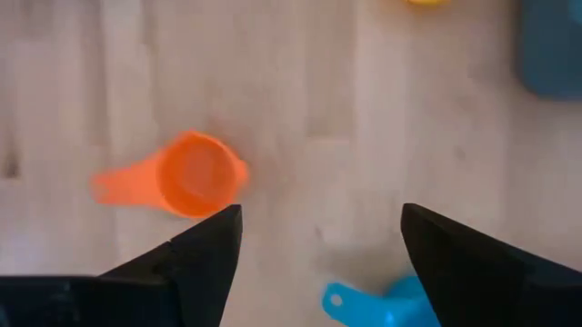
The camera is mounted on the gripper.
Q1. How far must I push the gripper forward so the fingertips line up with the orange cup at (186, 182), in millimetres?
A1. 160 mm from the fingertips.

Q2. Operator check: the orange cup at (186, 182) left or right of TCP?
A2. Left, as far as I can tell.

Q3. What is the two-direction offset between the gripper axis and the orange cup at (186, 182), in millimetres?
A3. The gripper should go 112 mm left and 58 mm down.

